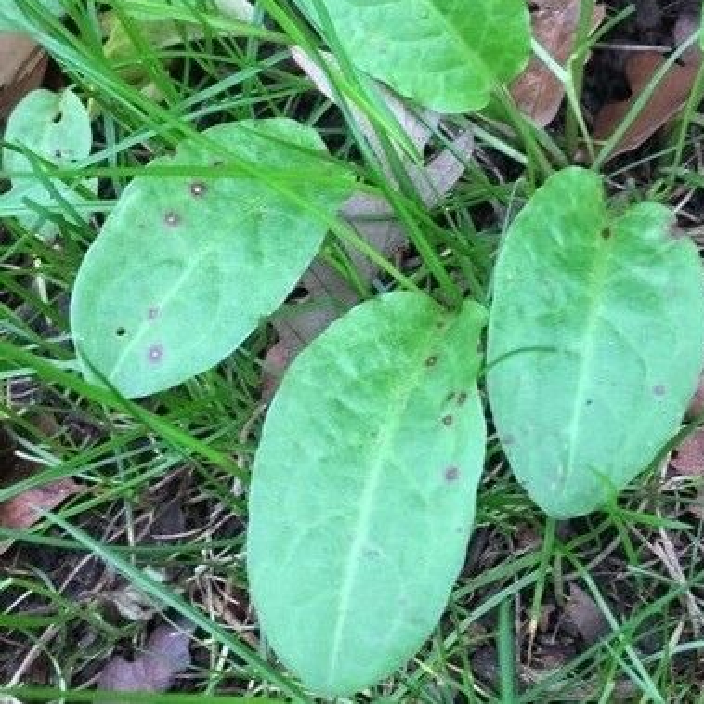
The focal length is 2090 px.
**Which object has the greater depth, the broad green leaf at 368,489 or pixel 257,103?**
Pixel 257,103 is more distant.

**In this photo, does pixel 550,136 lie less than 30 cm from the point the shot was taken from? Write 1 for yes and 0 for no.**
0

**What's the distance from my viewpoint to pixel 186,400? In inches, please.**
Around 19.1 in.

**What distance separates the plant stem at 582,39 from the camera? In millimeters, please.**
Around 476 mm.

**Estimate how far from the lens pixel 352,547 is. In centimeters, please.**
It's 42.6 cm away.

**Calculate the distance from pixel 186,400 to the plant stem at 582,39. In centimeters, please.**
Around 12.3 cm, point to point.

